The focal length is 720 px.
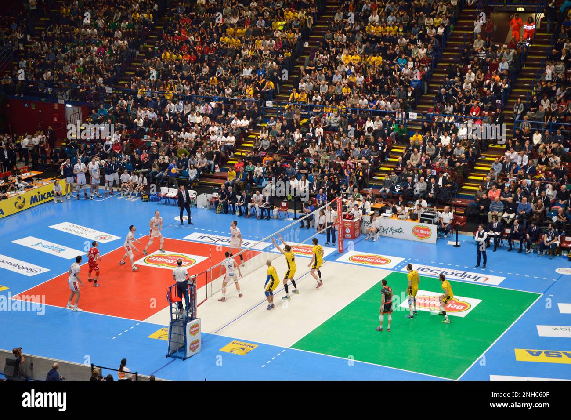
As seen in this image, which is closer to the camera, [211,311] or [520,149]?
[211,311]

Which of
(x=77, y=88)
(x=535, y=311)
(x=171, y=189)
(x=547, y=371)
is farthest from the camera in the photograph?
(x=77, y=88)

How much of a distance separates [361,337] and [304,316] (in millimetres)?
2256

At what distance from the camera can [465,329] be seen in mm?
21641

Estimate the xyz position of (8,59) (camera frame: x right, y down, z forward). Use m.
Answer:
(-18.94, -10.32, 49.38)

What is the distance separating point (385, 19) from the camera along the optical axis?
41.3m

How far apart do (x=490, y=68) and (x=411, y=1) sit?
711cm

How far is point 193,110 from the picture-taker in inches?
1608

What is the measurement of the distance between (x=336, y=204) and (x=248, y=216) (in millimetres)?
4616

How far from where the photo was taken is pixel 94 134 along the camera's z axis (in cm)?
4194

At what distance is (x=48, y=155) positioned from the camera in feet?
140

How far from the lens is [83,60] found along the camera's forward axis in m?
47.1

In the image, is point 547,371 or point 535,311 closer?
point 547,371

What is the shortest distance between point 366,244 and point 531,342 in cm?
1026

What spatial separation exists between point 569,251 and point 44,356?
19420 mm

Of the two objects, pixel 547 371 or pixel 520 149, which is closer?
pixel 547 371

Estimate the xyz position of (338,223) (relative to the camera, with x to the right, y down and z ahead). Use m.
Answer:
(2.14, 0.56, 29.14)

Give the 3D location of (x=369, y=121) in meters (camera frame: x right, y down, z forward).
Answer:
(4.18, -4.44, 36.03)

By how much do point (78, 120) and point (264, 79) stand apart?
40.7 ft

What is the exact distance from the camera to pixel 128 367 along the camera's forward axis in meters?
19.4

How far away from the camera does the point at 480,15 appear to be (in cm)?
3928

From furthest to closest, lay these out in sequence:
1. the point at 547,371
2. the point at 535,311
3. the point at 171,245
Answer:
the point at 171,245 → the point at 535,311 → the point at 547,371

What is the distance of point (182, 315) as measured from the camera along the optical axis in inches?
782
